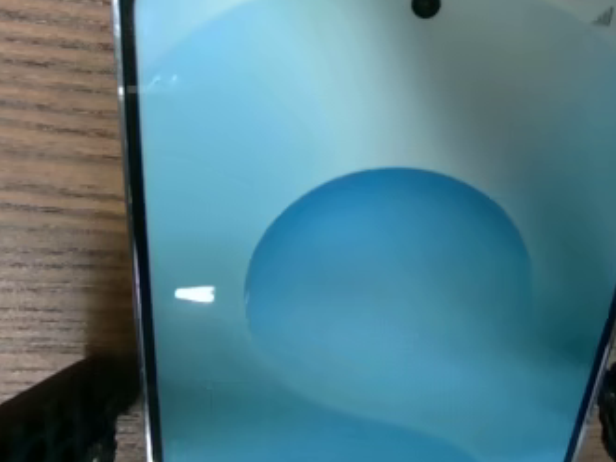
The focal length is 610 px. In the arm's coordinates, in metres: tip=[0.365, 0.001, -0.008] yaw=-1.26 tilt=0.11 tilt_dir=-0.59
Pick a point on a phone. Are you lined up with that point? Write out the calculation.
Phone: pixel (404, 108)
Going straight down, the gripper lands at: (365, 392)
Gap right in the image ≈ 0.005 m
Gap up in the image ≈ 0.047 m
Image right, in the arm's axes = (cos(yaw), sin(yaw)) = (cos(-1.26), sin(-1.26)) = (0.306, -0.952)
Image up, in the arm's axes = (-sin(yaw), cos(yaw)) = (0.952, 0.306)
Move = gap right · image right + gap up · image up = 0.005 · (0.306, -0.952) + 0.047 · (0.952, 0.306) = (0.046, 0.010) m
Target = tip + move = (0.365, 0.001) + (0.046, 0.010) = (0.411, 0.011) m
Distance to move = √(0.046² + 0.010²) = 0.047 m
Lined up (within 0.02 m)? 0.047 ≥ 0.02, so no
